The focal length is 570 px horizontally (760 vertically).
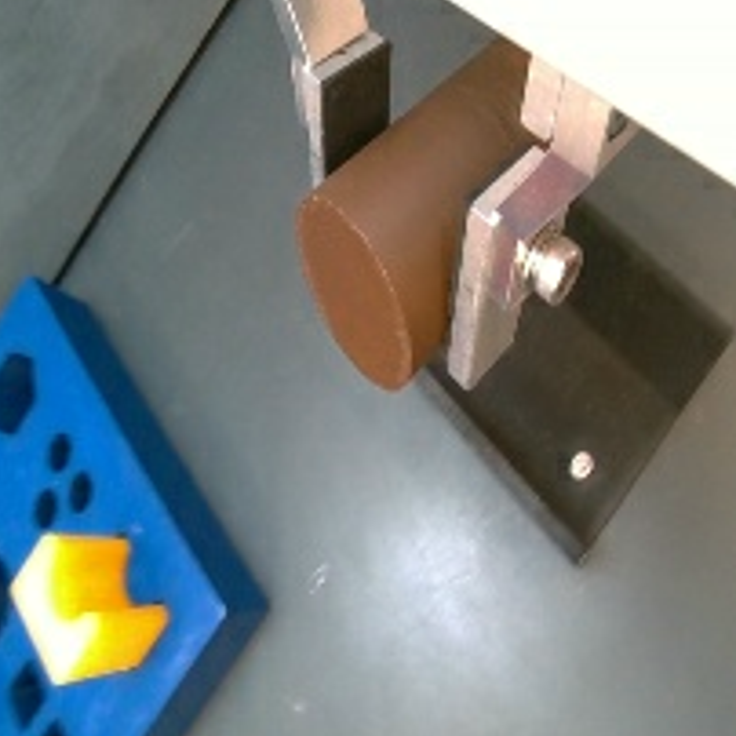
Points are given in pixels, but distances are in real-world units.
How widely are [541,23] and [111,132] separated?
1.356 ft

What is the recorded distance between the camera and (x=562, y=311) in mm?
305

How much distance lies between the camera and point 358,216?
0.130 meters

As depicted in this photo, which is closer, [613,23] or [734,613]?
[613,23]

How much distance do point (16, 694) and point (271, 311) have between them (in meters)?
0.229

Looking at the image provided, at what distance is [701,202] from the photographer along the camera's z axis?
0.298 meters

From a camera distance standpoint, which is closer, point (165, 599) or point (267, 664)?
point (165, 599)

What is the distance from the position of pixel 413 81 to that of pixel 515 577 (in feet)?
0.775

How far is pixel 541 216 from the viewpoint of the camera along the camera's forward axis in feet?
0.367

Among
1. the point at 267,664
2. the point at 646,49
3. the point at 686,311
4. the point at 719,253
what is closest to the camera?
the point at 646,49

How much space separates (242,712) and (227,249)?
8.77 inches

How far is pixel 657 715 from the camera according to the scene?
0.861 ft

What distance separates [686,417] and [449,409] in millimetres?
123

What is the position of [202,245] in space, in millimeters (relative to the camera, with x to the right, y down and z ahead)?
(-115, -63, 400)

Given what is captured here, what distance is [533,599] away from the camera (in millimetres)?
290

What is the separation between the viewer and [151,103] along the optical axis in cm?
42.4

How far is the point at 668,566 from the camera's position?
10.72 inches

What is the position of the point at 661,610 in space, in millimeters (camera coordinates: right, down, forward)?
(142, 88, 270)

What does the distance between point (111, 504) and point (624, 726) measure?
28.6cm

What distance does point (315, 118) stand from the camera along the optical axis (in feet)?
0.472

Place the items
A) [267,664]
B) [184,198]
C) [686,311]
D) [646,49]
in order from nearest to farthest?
[646,49], [686,311], [267,664], [184,198]

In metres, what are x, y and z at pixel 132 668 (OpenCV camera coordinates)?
(-0.126, 0.121, 0.301)

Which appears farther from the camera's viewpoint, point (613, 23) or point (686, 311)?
point (686, 311)
